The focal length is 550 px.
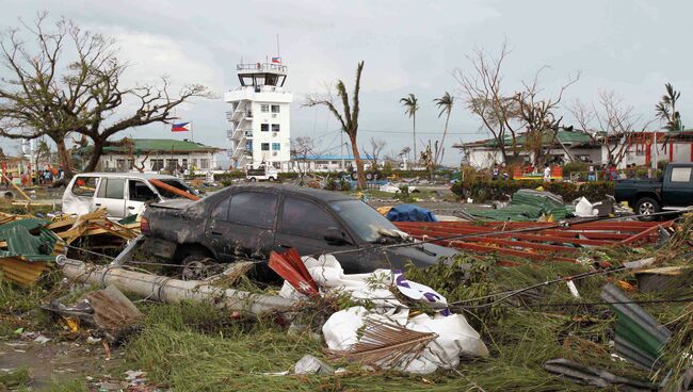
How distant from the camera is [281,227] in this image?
644 centimetres

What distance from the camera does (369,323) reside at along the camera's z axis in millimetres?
4340

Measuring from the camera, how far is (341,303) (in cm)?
473

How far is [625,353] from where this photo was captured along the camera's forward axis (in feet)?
11.8

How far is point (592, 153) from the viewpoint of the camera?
53188 millimetres

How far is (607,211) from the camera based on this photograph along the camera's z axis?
13734mm

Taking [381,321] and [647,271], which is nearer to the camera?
[381,321]

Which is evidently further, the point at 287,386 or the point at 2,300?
the point at 2,300

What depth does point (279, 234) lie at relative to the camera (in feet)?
21.0

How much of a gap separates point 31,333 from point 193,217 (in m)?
2.19

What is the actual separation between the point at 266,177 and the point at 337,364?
4944 cm

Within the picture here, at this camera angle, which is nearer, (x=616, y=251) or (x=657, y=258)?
(x=657, y=258)

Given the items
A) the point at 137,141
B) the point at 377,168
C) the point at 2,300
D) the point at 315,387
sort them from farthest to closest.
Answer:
the point at 137,141, the point at 377,168, the point at 2,300, the point at 315,387

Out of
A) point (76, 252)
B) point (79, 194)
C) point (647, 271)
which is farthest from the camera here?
point (79, 194)

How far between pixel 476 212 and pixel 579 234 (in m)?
5.65

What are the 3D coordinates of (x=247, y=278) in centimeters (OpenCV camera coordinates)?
(-109, 91, 605)

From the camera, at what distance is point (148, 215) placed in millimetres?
7387

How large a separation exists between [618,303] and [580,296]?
1664mm

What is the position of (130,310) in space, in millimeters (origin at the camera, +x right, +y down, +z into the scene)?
(-2180, 1157, 5520)

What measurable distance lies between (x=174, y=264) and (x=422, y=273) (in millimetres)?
3354

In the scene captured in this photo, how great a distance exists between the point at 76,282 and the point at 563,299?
5545mm

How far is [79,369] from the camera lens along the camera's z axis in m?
4.68

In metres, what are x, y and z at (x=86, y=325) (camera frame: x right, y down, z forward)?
(-2.65, 1.32, 5.58)
